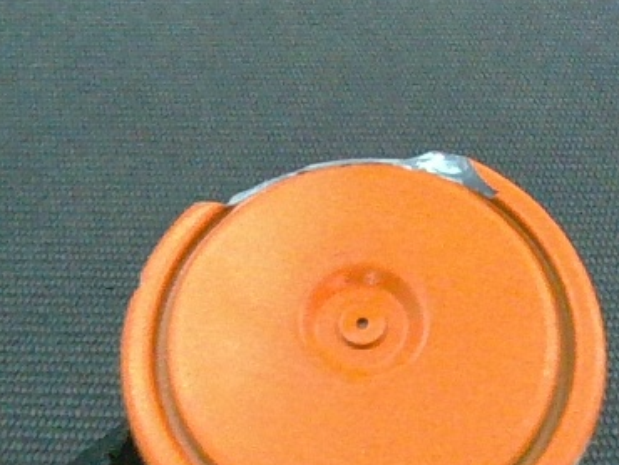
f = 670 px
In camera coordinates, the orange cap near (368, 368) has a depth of 6.7 centimeters.
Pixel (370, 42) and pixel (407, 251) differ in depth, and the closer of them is pixel (407, 251).
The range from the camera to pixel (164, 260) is 7.7 centimeters.
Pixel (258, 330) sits 6.9 centimeters from the camera.
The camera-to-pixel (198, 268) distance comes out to 7.3 centimeters.
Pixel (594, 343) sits 6.6 centimeters from the camera.
